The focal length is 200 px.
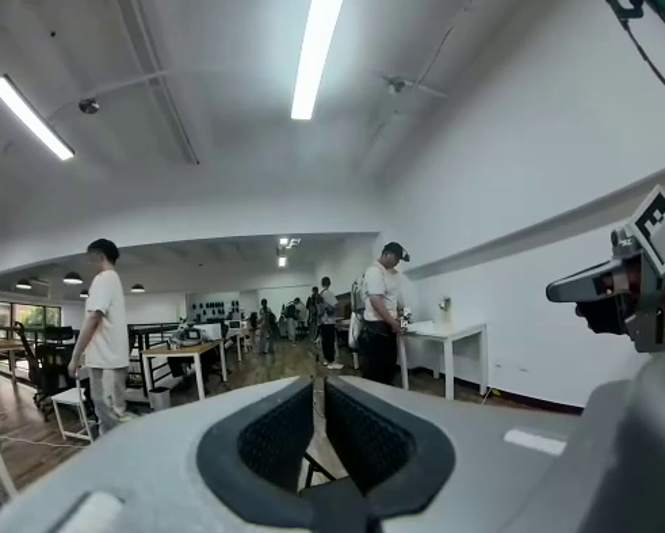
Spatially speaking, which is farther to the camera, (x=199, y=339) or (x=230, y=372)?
(x=230, y=372)

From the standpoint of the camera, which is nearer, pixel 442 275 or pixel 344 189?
pixel 442 275

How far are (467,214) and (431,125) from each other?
4.002 feet

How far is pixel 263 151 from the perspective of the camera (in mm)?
2778

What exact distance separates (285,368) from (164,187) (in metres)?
3.81

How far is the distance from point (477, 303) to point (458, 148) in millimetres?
1637

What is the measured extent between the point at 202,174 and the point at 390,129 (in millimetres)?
2711

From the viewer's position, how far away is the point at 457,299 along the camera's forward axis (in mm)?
2184

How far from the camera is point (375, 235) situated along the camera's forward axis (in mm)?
3243

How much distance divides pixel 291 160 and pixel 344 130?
95.6 cm

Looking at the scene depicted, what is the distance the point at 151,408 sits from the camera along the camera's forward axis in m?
1.62

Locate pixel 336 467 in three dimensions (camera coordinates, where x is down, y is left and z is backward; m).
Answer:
(1.380, -0.057, -1.051)

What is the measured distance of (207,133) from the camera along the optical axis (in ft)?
7.27

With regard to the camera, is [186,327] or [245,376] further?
[245,376]

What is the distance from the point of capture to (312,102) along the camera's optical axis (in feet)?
5.14

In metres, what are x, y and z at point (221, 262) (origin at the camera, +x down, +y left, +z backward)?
(-0.130, 2.918, -4.930)

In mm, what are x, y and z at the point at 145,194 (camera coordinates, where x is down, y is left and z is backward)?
(-1121, 2746, -2265)

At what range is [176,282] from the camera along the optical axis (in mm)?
4525

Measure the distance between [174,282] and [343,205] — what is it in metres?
4.78

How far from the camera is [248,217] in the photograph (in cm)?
265.0

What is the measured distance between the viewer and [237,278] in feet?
16.42
